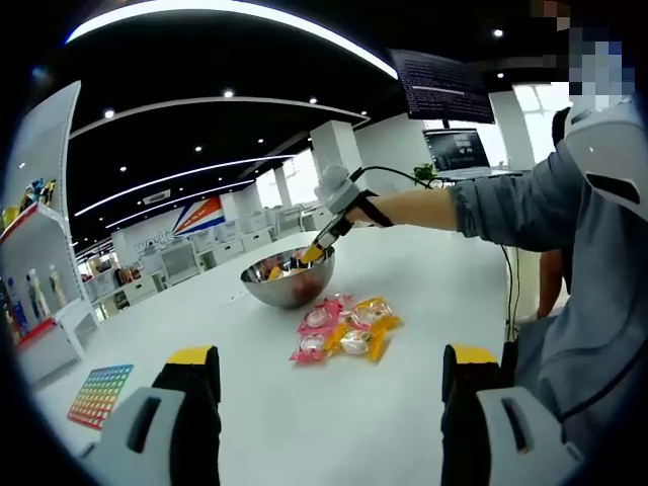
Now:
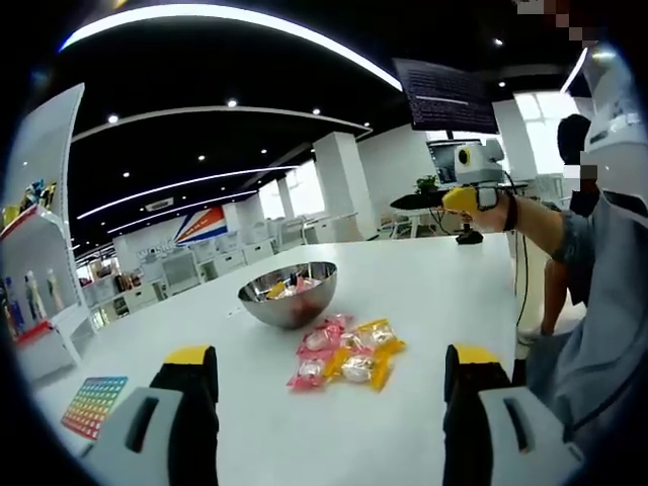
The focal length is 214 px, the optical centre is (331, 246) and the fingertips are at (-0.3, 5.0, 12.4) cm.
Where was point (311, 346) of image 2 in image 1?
[312, 323]
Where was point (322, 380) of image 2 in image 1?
[323, 354]
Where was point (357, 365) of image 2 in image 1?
[356, 338]
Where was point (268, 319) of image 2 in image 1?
[270, 300]
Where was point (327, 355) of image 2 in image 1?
[327, 331]
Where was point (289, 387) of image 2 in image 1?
[291, 361]
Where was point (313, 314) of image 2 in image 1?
[312, 294]
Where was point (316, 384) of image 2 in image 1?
[317, 358]
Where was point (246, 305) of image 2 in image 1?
[248, 286]
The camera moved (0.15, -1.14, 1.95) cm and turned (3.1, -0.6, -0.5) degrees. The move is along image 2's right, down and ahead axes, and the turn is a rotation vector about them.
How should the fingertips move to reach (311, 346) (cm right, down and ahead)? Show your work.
Same point in image 1: (312, 323)
Lens distortion: too large to triangulate
Depth: about 29.4 cm
Right of the camera: about -3.0 cm
Down from the camera: about 14.9 cm
From the fingertips = (right, down, depth) - fingertips = (-3.0, 14.9, 29.4) - (-0.3, 5.0, 12.4) = (-2.7, 9.9, 17.0) cm
Between the fingers? no
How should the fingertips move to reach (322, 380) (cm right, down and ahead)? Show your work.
Same point in image 1: (323, 354)
Lens distortion: too large to triangulate
Depth: about 22.2 cm
Right of the camera: about -1.1 cm
Down from the camera: about 16.1 cm
From the fingertips = (right, down, depth) - fingertips = (-1.1, 16.1, 22.2) - (-0.3, 5.0, 12.4) = (-0.8, 11.1, 9.8) cm
Between the fingers? no
